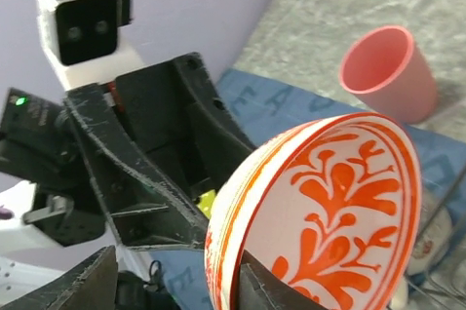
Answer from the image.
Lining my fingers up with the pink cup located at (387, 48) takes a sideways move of two hundred thirty millimetres right.
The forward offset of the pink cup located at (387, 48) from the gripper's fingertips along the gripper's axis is three hundred thirty-four millimetres.
